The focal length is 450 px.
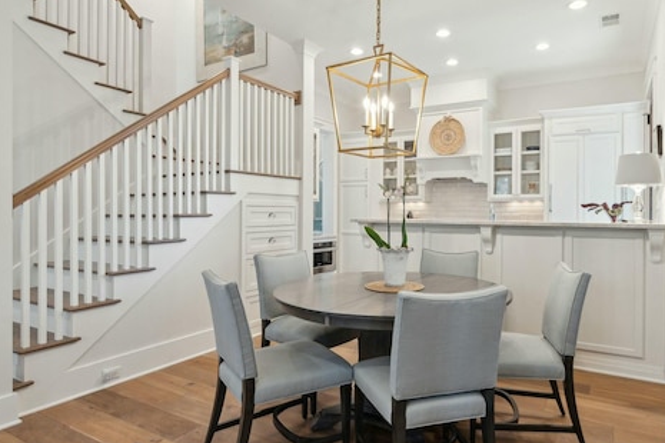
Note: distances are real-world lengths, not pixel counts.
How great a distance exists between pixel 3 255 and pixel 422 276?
90.5 inches

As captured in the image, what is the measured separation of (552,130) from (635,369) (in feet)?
9.95

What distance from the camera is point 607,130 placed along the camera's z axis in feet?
15.2

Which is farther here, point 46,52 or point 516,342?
point 46,52

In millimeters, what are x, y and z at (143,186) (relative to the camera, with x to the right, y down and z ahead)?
(-1821, -347, 4582)

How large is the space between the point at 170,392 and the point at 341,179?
407cm

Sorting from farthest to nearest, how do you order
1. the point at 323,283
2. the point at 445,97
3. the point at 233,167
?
the point at 445,97 → the point at 233,167 → the point at 323,283

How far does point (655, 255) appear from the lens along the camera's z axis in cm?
270

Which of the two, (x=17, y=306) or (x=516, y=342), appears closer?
(x=516, y=342)

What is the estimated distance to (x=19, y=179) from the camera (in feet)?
12.8

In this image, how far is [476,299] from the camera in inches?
60.4

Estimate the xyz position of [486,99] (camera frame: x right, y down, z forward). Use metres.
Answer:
(1.94, -1.53, 5.37)

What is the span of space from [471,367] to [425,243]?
2.10 m

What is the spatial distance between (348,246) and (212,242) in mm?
2808

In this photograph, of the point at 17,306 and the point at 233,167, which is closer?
the point at 17,306

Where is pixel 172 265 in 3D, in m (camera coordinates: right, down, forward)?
(-1.19, 0.33, 3.53)

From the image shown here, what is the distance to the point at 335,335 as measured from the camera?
2.57 m

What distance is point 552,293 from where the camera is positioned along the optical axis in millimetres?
2215

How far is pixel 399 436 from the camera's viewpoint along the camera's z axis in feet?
5.26

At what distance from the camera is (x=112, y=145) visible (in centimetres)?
319

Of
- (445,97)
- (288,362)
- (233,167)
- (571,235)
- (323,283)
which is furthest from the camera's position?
(445,97)

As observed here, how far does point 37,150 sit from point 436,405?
12.8 ft

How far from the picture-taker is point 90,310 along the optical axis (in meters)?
3.03
